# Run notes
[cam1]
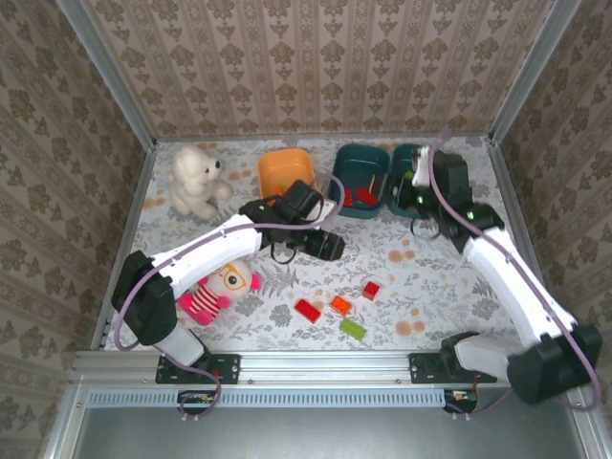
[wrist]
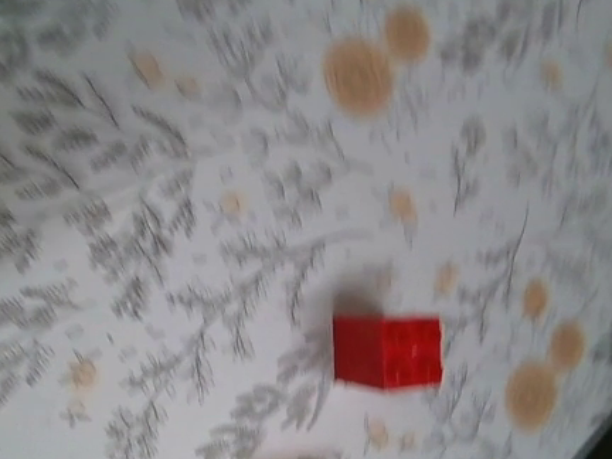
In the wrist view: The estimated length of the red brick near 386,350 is 4.8 centimetres.
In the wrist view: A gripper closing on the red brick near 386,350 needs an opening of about 3.0 centimetres.
